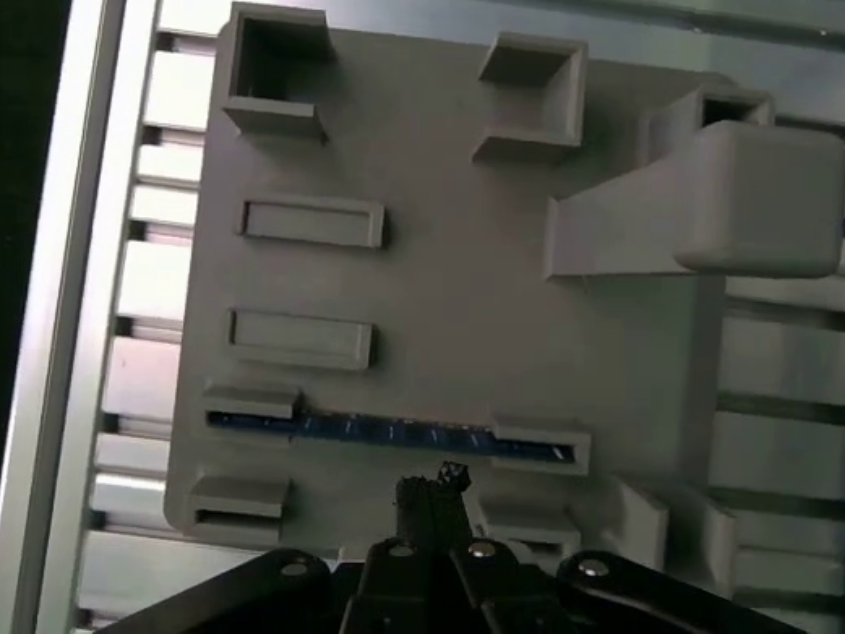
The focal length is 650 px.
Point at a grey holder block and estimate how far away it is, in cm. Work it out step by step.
Pixel: (724, 205)
Edges: (696, 133), (696, 271)
Size in the image = 271 − 133 = 138 px
Physical size ≈ 2.8 cm
Depth = focal length × physical size / size in the image = 650 × 2.8 / 138 = 13.2 cm
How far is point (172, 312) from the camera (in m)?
0.262
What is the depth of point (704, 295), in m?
0.262
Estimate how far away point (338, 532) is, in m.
0.255
